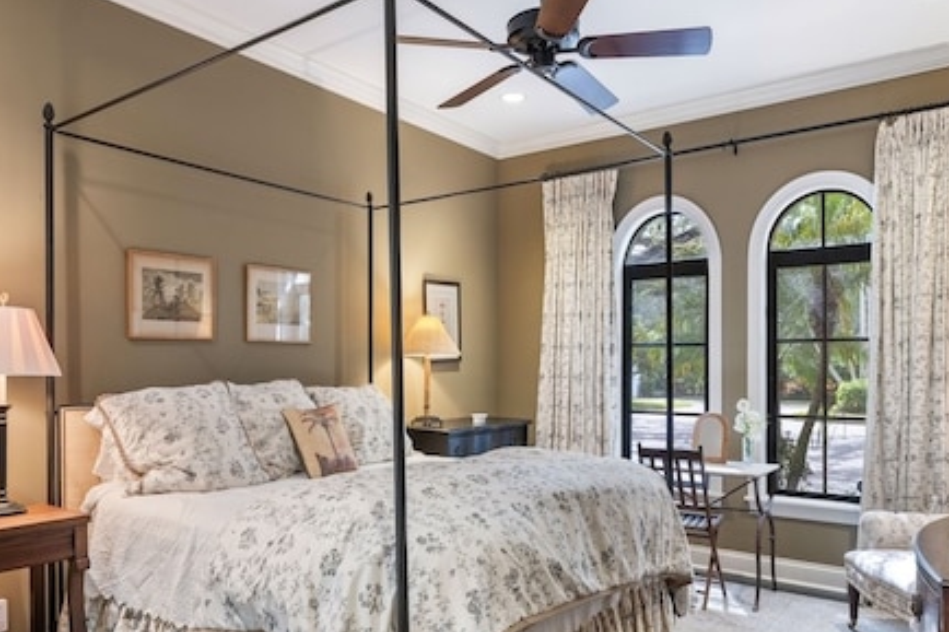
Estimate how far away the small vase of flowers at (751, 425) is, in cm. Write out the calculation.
Opposite edges: (742, 398), (756, 460)
Real span: about 40.0 cm
Span in pixels = sqrt((756 - 742)^2 + (460 - 398)^2) = 64 px
Focal length: about 740 px
Depth = focal length * real span / span in pixels = 740 * 40.0 / 64 = 462.5 cm
